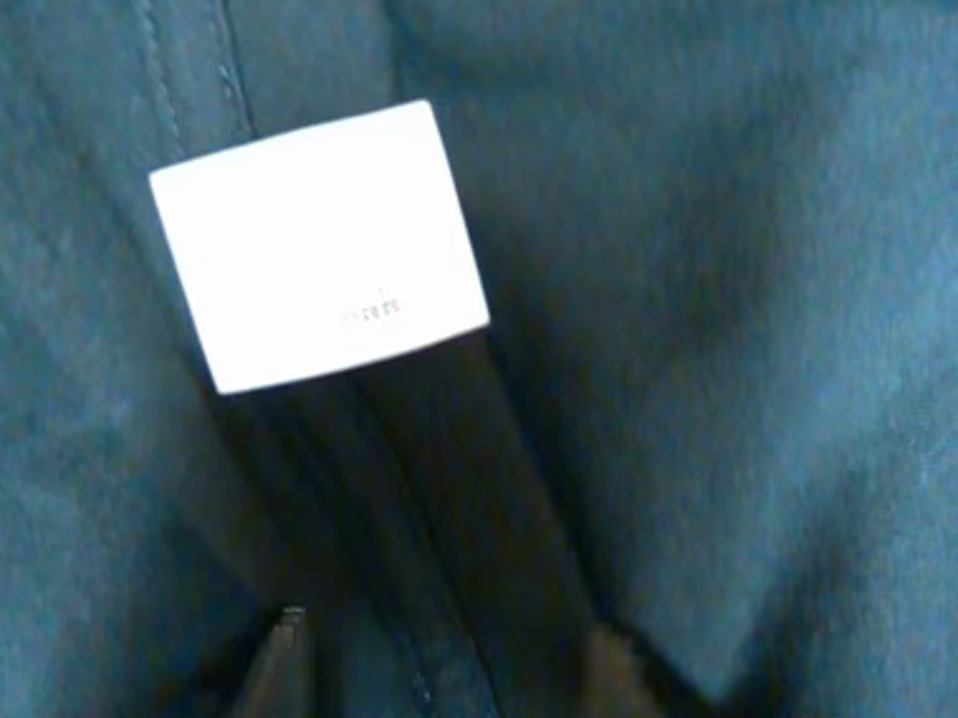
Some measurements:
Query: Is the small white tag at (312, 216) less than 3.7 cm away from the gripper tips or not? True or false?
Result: false
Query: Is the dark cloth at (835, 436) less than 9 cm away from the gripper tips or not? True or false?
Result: true
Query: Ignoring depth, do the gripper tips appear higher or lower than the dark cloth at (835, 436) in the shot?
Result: lower
